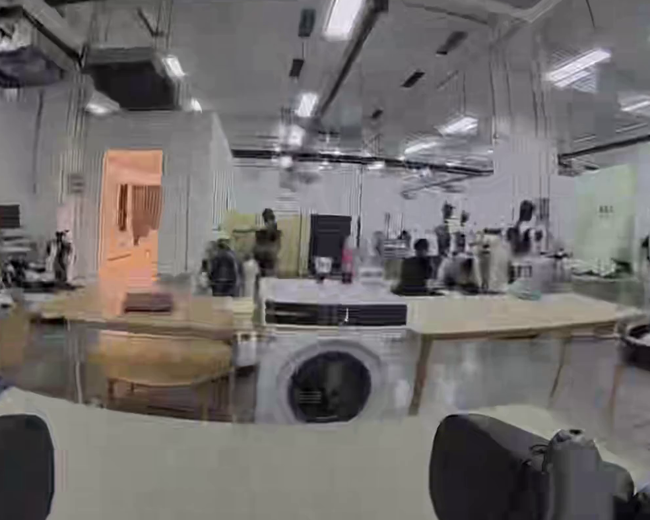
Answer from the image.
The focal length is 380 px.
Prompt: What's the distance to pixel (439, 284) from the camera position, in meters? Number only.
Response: 5.115

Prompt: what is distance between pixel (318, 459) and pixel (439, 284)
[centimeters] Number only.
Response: 453.9

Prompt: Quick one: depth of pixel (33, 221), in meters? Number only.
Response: 4.674

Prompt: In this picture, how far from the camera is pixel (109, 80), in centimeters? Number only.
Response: 441.4

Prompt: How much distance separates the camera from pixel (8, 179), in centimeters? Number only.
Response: 419.4

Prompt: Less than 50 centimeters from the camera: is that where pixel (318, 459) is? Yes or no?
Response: No

